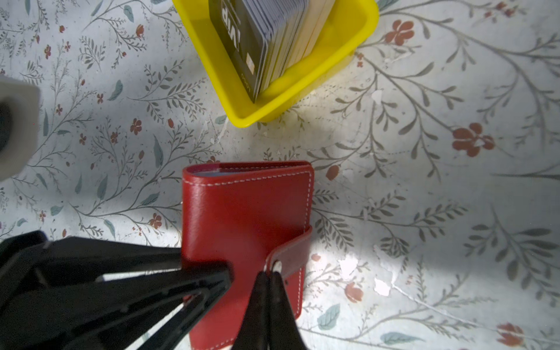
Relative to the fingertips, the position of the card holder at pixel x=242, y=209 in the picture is higher.
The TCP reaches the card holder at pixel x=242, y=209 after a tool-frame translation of 1.5 cm left, 3.0 cm up and 1.6 cm forward.
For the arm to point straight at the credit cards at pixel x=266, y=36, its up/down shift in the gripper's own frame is 10.2 cm up.
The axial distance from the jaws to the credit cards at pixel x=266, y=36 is 6.6 cm.
